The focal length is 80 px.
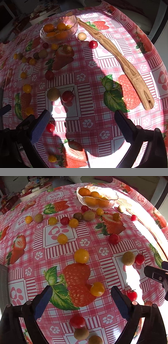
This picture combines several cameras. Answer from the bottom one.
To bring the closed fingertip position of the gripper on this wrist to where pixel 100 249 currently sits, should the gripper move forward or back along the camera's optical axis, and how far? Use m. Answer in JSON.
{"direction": "forward", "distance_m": 0.020}

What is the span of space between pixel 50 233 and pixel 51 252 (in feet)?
0.167

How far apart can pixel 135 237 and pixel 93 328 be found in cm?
21.6

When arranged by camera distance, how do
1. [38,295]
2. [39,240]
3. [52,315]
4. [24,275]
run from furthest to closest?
[39,240] → [24,275] → [52,315] → [38,295]

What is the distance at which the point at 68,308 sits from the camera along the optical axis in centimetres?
11.1

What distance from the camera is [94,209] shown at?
19.5cm

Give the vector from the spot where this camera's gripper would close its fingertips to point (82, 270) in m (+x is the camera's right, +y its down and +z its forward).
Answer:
(0.001, -0.024, 0.006)

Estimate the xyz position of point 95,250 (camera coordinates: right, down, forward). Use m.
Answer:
(0.021, -0.019, 0.147)

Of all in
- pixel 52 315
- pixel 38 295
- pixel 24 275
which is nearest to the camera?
pixel 38 295

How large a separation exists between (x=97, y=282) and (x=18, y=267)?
0.565ft

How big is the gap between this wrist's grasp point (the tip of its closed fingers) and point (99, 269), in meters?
0.041

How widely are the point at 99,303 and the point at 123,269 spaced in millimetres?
74

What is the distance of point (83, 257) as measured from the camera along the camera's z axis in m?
0.126

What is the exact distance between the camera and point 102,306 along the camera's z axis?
11.3 cm

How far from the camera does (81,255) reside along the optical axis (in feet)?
0.411

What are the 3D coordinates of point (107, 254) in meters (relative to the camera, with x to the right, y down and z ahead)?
(0.043, -0.009, 0.144)

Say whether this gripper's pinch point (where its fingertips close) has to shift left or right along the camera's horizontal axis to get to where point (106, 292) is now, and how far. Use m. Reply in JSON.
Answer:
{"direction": "right", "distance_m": 0.041}

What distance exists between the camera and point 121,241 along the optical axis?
0.156 metres

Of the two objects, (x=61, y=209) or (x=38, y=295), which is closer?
(x=38, y=295)

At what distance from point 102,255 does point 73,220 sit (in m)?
0.094

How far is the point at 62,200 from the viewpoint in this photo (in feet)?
0.724

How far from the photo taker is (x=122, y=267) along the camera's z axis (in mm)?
136

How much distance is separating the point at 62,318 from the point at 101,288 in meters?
0.084

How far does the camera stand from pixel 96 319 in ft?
0.340

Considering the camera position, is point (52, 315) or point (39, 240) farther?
point (39, 240)

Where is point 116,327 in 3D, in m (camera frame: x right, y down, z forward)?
(0.061, 0.120, 0.096)

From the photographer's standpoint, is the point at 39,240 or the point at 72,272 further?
the point at 39,240
